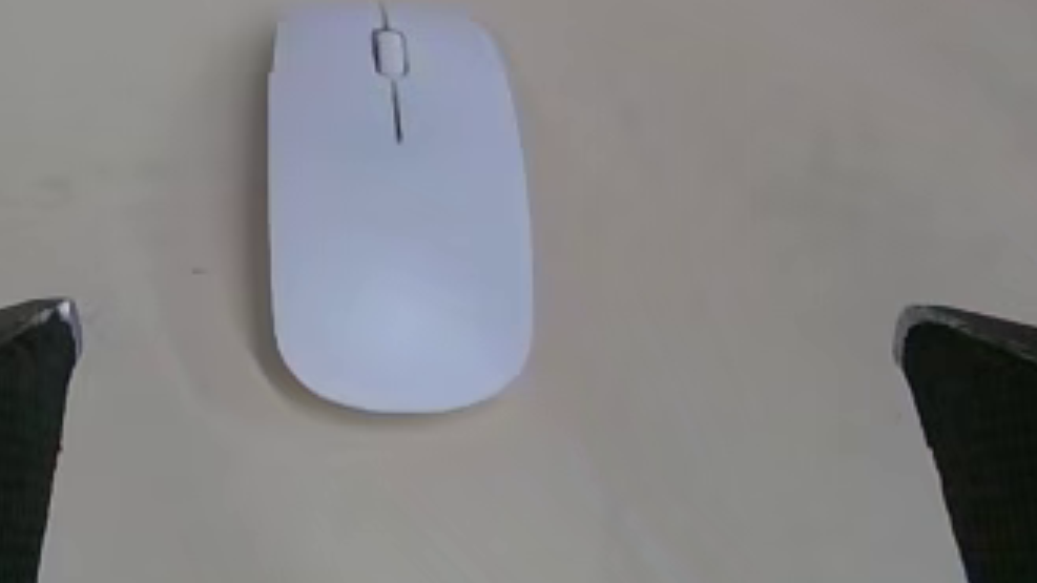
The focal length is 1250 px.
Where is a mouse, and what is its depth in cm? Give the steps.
Location: (398, 168)
Edge pixels: (269, 207), (527, 207)
Apparent span = 527 - 269 = 258 px
True span ≈ 5.6 cm
Distance from the camera = focal length · true span / apparent span = 1250 · 5.6 / 258 = 27.1 cm
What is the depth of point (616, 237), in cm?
28.6
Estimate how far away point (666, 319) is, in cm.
27.4
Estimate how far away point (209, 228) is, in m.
0.276
